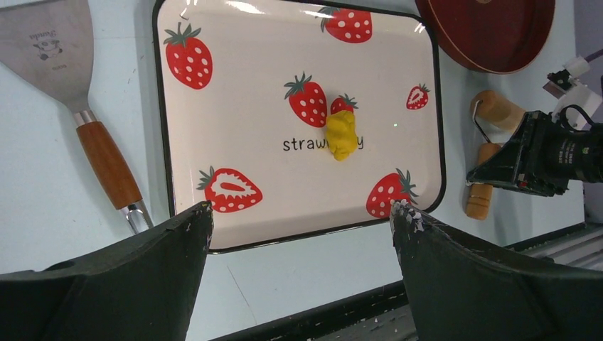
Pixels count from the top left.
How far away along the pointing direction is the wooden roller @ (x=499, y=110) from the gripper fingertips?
28.1 centimetres
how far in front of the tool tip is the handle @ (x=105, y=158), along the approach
9.5 centimetres
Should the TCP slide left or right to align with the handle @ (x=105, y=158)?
left
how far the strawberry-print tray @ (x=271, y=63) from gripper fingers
23.7 centimetres
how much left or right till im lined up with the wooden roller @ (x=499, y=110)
right by 29.6 centimetres
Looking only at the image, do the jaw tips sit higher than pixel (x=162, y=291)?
yes
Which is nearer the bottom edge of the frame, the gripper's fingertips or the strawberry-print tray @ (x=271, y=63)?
the gripper's fingertips
